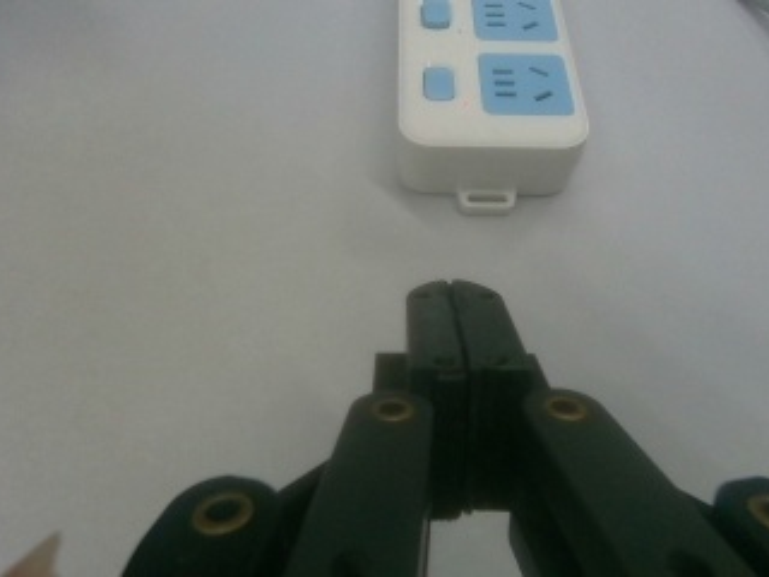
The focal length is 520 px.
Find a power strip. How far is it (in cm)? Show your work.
Pixel: (491, 109)
Opposite edges: (400, 106), (582, 106)
Size in pixels = 582 - 400 = 182 px
Actual size ≈ 6.8 cm
Distance from the camera = focal length · actual size / size in pixels = 520 · 6.8 / 182 = 19.4 cm
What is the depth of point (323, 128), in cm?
22.5
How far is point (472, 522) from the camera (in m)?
0.15
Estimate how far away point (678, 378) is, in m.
0.18
